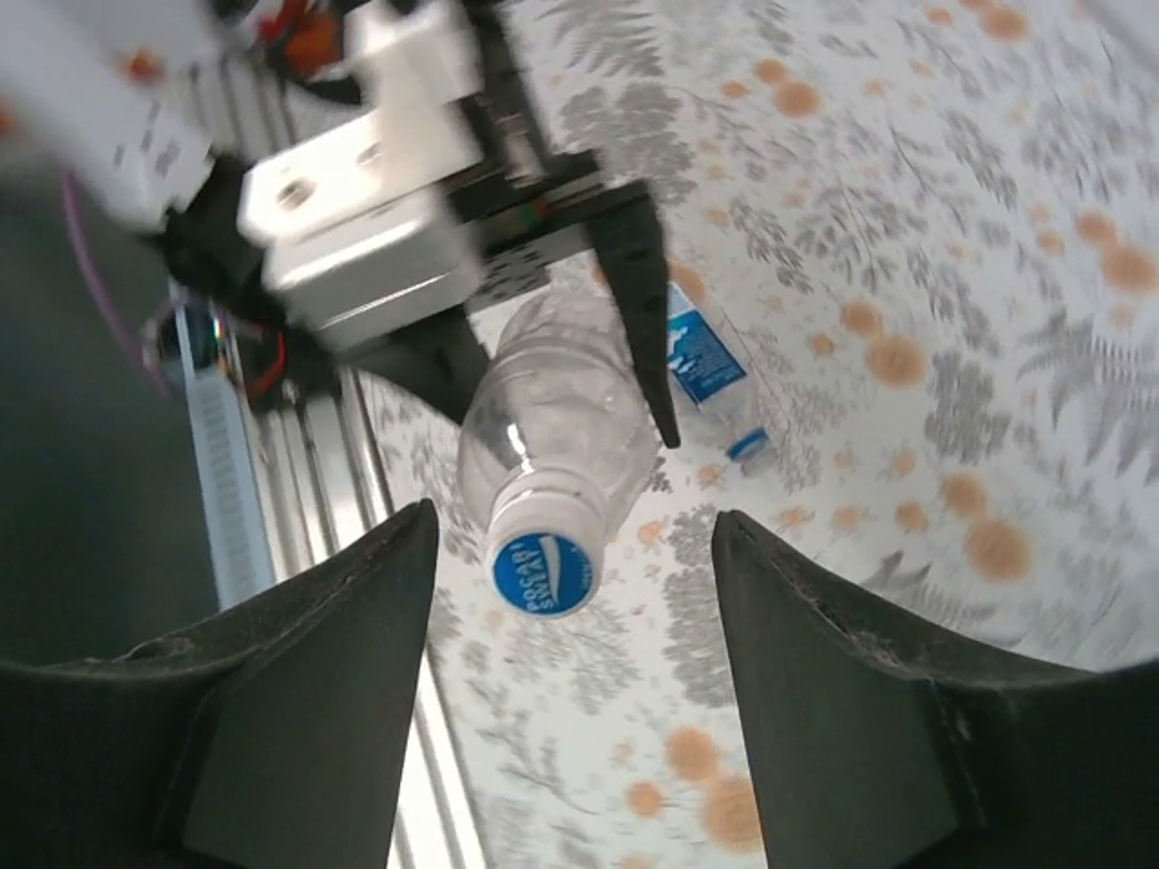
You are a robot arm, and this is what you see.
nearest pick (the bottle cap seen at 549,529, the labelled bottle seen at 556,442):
the bottle cap
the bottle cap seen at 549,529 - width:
28 millimetres
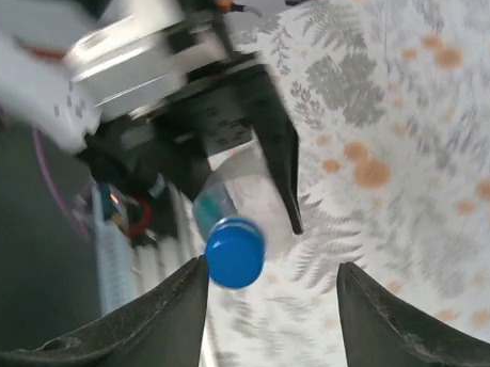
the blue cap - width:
29 millimetres
